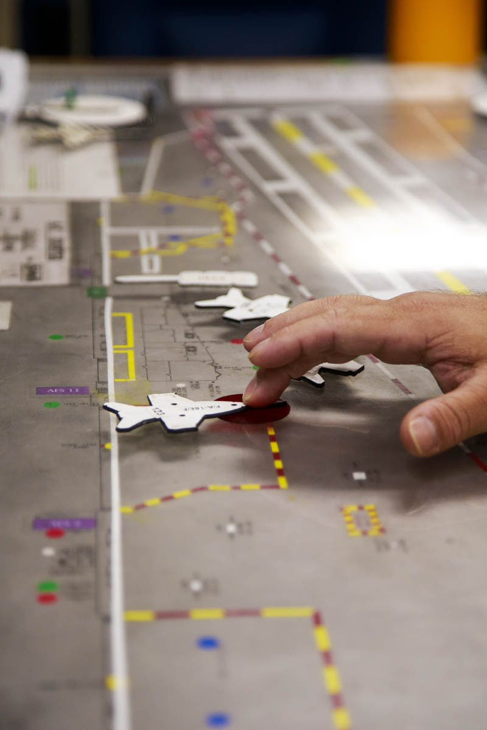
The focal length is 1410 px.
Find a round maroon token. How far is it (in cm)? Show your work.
Location: (255, 412)
Edge pixels: (218, 416), (288, 412)
Size in pixels = √((288 - 218)² + (416 - 412)²) = 70 px
Real size ≈ 4.2 cm
Depth = focal length · real size / size in pixels = 1410 · 4.2 / 70 = 84.6 cm
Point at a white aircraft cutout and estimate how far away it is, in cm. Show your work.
Location: (170, 412)
Edge pixels: (106, 409), (246, 409)
Size in pixels = 246 - 106 = 140 px
Real size ≈ 8.3 cm
Depth = focal length · real size / size in pixels = 1410 · 8.3 / 140 = 83.6 cm
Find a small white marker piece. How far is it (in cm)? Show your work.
Location: (193, 278)
Edge pixels: (114, 278), (257, 278)
Size in pixels = 257 - 114 = 143 px
Real size ≈ 10.4 cm
Depth = focal length · real size / size in pixels = 1410 · 10.4 / 143 = 102.5 cm
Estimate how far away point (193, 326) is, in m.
0.962
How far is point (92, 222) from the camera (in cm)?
114.9
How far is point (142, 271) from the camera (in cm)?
105.1
